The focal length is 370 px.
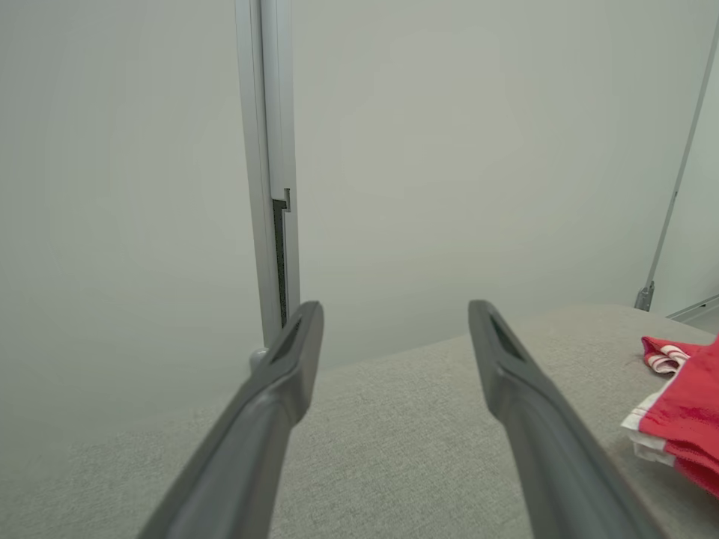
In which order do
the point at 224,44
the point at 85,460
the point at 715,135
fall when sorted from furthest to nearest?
the point at 715,135
the point at 224,44
the point at 85,460

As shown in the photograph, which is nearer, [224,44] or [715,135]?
[224,44]

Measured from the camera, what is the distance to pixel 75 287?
513 millimetres

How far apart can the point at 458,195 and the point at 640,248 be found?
673mm

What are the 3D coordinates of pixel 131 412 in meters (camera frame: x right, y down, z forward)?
(-0.344, 0.218, 0.586)

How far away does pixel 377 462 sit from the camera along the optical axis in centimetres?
23.6

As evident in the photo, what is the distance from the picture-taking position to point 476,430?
0.257 meters

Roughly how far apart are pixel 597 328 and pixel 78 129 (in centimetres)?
67.7

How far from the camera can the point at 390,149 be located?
0.601m

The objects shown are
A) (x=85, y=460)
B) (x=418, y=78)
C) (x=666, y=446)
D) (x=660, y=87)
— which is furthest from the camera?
(x=660, y=87)

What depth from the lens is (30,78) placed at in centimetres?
43.6

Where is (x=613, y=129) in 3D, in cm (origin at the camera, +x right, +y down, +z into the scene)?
(57.3, -32.0, 77.3)

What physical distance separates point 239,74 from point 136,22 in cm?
11.8

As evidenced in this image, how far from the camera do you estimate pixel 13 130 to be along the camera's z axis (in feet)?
1.458

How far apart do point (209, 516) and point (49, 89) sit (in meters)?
0.561

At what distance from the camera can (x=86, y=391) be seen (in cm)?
55.5

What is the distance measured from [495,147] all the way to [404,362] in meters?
0.489

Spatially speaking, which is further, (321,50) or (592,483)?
(321,50)

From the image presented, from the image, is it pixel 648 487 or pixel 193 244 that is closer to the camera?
pixel 648 487

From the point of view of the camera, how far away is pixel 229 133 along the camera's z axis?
20.74 inches

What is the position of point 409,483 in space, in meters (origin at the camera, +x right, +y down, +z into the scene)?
(0.030, 0.131, 0.217)

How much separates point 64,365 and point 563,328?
0.670m

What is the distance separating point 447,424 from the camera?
0.266 metres
